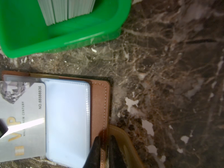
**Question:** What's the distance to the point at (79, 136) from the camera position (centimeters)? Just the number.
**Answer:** 9.6

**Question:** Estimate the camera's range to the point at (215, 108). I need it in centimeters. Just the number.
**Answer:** 7.4

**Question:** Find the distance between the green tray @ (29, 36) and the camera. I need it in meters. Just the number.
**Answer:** 0.079

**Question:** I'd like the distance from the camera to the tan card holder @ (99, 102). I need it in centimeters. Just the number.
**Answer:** 9.1

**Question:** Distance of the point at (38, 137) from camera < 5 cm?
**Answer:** No.

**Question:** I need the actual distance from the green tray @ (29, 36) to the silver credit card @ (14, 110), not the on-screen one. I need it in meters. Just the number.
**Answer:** 0.075

